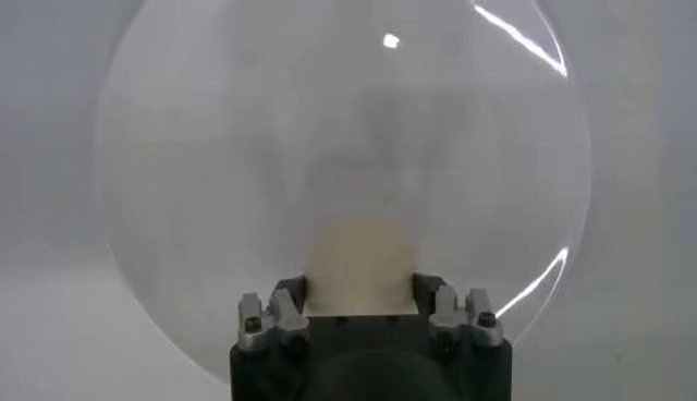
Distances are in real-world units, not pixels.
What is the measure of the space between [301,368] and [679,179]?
0.31m

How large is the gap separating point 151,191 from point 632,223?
13.49 inches

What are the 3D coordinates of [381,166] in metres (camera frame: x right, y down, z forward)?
(0.021, -0.028, 0.250)

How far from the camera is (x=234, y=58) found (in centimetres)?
23.5

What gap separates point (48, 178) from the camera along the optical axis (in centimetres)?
23.6

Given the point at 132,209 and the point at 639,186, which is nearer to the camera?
the point at 132,209

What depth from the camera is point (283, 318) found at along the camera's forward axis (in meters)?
0.16

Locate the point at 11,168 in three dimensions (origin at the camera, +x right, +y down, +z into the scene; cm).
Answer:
(-22.4, -2.5, 23.4)

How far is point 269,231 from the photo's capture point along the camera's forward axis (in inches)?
9.55

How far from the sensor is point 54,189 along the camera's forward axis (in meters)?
0.24

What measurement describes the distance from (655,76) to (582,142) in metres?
0.09

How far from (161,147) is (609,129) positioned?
31.8cm

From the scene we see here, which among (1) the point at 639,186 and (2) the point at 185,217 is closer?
(2) the point at 185,217

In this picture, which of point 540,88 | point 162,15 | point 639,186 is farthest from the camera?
point 639,186

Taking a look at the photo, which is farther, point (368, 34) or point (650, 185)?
point (650, 185)

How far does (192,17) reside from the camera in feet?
0.73

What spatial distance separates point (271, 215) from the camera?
0.797ft

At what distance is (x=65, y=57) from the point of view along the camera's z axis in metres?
0.24

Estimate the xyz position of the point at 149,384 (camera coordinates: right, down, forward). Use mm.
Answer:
(-138, 121, 243)

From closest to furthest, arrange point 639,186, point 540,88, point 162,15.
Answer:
point 162,15 → point 540,88 → point 639,186

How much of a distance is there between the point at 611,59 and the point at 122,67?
33.8cm

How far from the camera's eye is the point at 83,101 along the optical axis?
23.7cm

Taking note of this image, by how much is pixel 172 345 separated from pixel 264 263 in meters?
0.09
